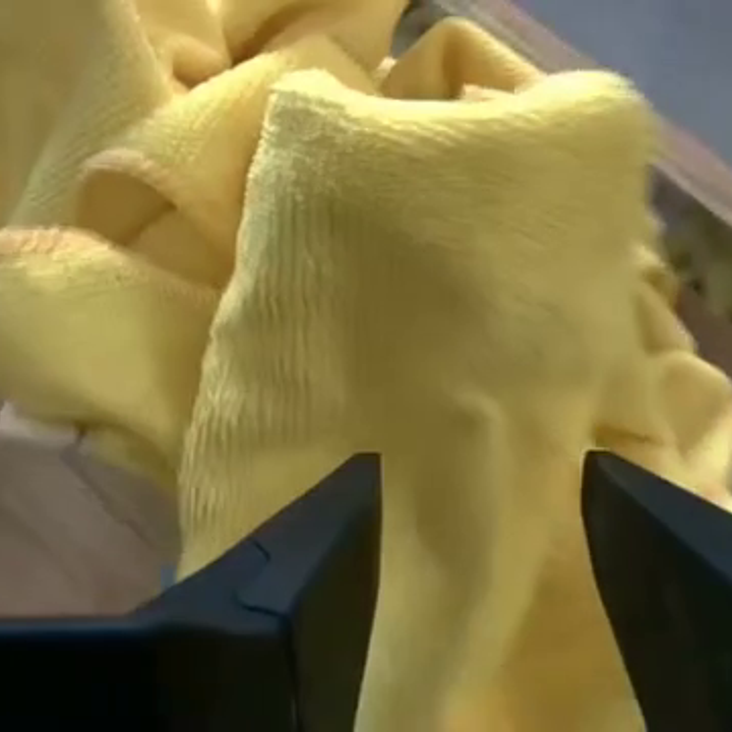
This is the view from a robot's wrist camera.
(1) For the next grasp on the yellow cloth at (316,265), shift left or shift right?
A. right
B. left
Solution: B
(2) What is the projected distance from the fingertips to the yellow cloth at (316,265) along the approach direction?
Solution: 11 mm
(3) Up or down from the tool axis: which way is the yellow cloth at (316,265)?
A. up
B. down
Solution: A
